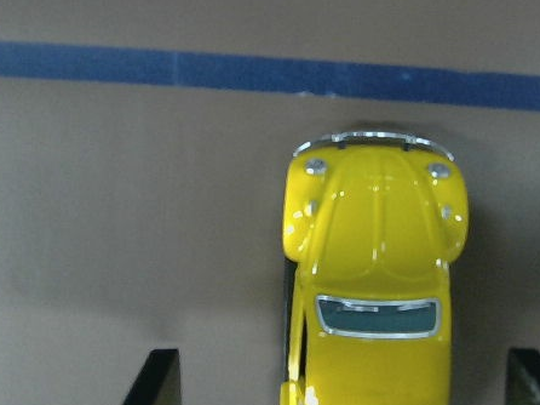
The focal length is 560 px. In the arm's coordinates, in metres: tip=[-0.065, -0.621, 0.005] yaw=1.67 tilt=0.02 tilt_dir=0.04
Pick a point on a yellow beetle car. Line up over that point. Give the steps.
Yellow beetle car: at (372, 295)
Where the gripper would land: (339, 365)
Error right in the image: about 0.006 m
Error up in the image: about 0.030 m
Image right, in the arm's axes = (cos(yaw), sin(yaw)) = (cos(1.67), sin(1.67)) = (-0.099, 0.995)
Image up, in the arm's axes = (-sin(yaw), cos(yaw)) = (-0.995, -0.099)
Move = error right * image right + error up * image up = 0.006 * (-0.099, 0.995) + 0.030 * (-0.995, -0.099) = (-0.030, 0.003) m
Goal = tip + move = (-0.065, -0.621) + (-0.030, 0.003) = (-0.095, -0.618) m
Distance to move = sqrt((-0.030)^2 + 0.003^2) = 0.030 m
Lined up before the move (within 0.02 m)? 0.030 >= 0.02, so no
